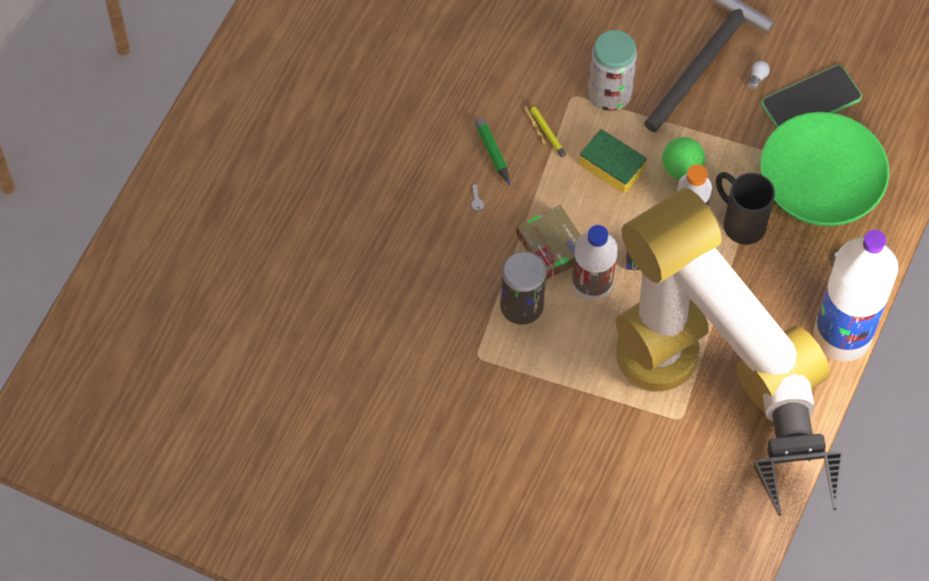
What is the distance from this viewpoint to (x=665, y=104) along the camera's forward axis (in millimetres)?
3769

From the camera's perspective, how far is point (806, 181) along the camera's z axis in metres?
3.74

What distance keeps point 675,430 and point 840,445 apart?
1043 mm

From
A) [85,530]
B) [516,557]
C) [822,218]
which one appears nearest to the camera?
[516,557]

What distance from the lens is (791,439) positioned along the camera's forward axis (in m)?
3.44

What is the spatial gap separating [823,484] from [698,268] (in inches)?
51.19

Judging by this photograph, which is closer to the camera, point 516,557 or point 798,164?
point 516,557

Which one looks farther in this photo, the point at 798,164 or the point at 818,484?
the point at 818,484

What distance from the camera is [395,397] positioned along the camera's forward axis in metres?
3.58

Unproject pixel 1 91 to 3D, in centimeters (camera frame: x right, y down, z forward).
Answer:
(-93.0, -40.0, 484.5)

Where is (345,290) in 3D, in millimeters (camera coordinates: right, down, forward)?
(-180, -1, 3653)

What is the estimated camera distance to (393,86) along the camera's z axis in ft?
12.51

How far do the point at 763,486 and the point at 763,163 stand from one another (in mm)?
514

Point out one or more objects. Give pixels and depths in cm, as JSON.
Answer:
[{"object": "mug", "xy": [746, 206], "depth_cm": 371.3}, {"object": "pencil", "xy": [546, 130], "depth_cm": 376.5}]

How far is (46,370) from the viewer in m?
3.59

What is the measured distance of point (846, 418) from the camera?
454.1 centimetres

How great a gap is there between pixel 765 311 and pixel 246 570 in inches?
32.56

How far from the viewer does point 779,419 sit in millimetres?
3464
